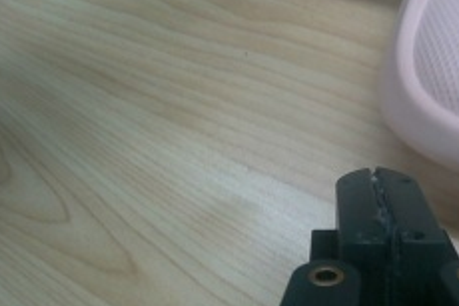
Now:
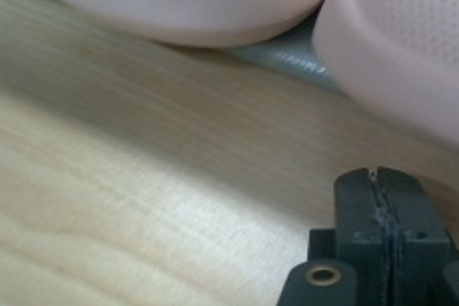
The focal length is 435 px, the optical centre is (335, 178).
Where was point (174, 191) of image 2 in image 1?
[329, 1]
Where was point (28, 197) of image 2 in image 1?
[246, 7]
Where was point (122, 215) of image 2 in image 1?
[300, 12]
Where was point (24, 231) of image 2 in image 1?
[247, 21]
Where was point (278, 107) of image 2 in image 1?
out of view
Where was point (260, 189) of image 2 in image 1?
out of view
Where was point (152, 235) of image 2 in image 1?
[319, 20]
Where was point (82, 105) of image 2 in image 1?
out of view
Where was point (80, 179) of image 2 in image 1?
out of view
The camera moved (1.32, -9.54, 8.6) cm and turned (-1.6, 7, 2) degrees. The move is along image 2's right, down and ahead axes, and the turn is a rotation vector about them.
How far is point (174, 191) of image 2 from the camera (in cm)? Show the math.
Match in image 1: (329, 1)
Lens distortion: small
With the camera's turn undone = (329, 1) rotated by (1.6, -7, -2) degrees = (269, -14)
Disparity in y = -14 - 191 = -205 px
Pixels from centre = -14 - 178 = -192 px
Depth = (focal length * move down - pixels from centre * move ahead) / disparity = (435 * (-9.54) - (-192) * 8.6) / (-205) = (-4149.9 - (-1651.2)) / (-205) = -2498.7 / (-205) = 12.2 cm
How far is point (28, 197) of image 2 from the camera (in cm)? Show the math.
Match in image 1: (246, 7)
Lens distortion: small
With the camera's turn undone = (246, 7) rotated by (1.6, -7, -2) degrees = (181, -9)
Disparity in y = -9 - 197 = -206 px
Pixels from centre = -9 - 178 = -187 px
Depth = (focal length * move down - pixels from centre * move ahead) / disparity = (435 * (-9.54) - (-187) * 8.6) / (-206) = (-4149.9 - (-1608.2)) / (-206) = -2541.7 / (-206) = 12.3 cm
